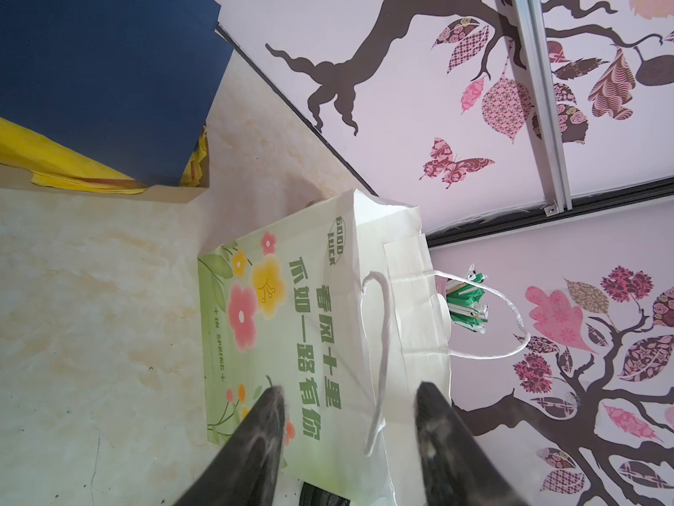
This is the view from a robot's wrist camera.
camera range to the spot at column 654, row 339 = 58 cm.
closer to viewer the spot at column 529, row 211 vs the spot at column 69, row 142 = The spot at column 69, row 142.
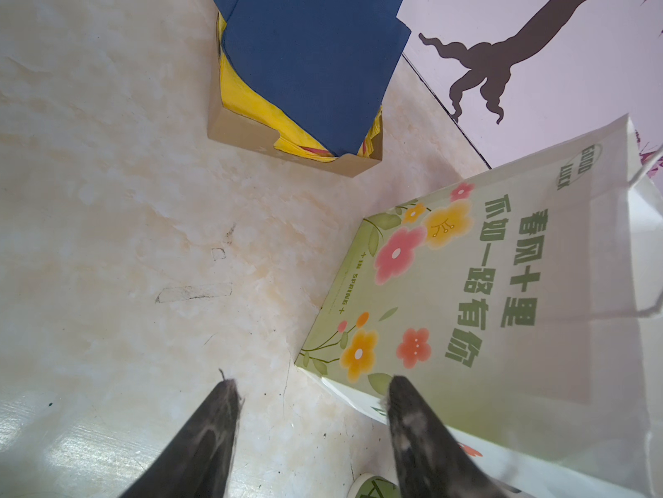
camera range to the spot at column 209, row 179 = 28 cm.
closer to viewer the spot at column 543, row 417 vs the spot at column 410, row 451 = The spot at column 410, row 451.
